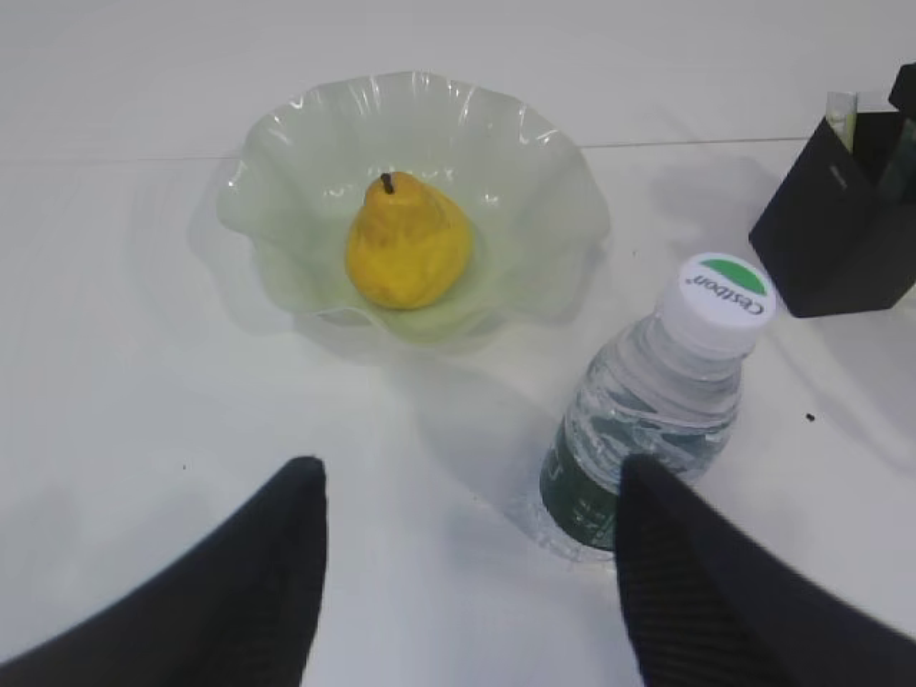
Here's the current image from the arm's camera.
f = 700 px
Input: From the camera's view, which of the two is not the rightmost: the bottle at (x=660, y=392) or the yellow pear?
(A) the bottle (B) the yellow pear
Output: (B) the yellow pear
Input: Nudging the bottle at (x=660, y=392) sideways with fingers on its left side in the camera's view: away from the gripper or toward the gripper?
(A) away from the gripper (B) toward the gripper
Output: (A) away from the gripper
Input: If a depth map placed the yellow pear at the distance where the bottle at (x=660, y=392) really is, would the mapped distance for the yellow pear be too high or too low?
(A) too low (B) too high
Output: (A) too low
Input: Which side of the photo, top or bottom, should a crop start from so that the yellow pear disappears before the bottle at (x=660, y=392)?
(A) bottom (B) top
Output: (B) top
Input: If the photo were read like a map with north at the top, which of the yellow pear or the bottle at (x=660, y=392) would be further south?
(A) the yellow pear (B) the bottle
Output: (B) the bottle
